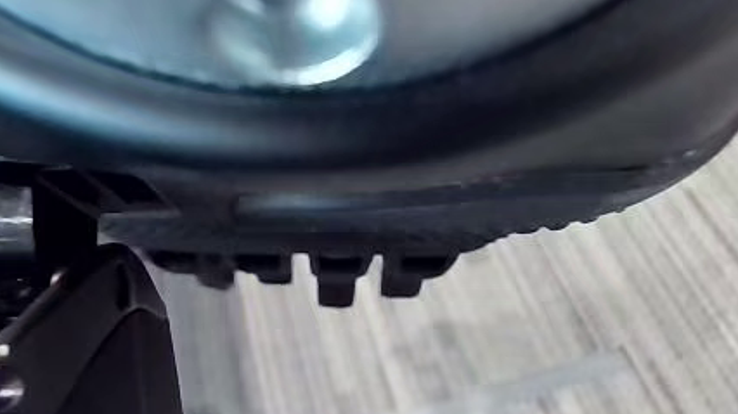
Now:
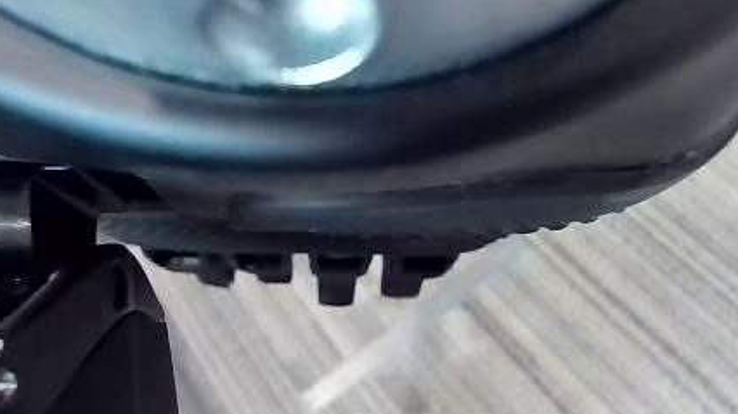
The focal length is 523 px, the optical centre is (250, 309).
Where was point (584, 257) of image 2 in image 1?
[684, 403]
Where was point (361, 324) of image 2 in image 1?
[424, 384]
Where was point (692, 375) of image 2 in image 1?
out of view
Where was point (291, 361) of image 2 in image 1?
[344, 392]
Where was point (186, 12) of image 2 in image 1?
moved
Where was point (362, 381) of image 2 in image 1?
out of view
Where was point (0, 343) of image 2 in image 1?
on the gripper
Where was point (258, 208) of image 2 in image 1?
on the gripper
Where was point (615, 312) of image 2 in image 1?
out of view
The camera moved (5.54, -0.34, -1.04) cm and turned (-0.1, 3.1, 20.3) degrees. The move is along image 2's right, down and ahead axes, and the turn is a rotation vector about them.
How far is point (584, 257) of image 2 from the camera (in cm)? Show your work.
Match in image 1: (684, 403)
Lens distortion: small
Without the rotation = (684, 403) rotated by (0.1, -3.1, -20.3) degrees = (644, 253)
Disparity in x = 644 - 584 = 60 px
Pixels from centre = 644 - 250 = 394 px
Depth = (focal length * move right - pixels from centre * move ahead) / disparity = (523 * 5.54 - 394 * (-1.04)) / 60 = (2897.42 - (-409.76)) / 60 = 3307.18 / 60 = 55.1 cm
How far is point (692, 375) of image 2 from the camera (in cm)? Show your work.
Match in image 1: out of view, so can't triangulate
Estimated depth ≈ 48.8 cm
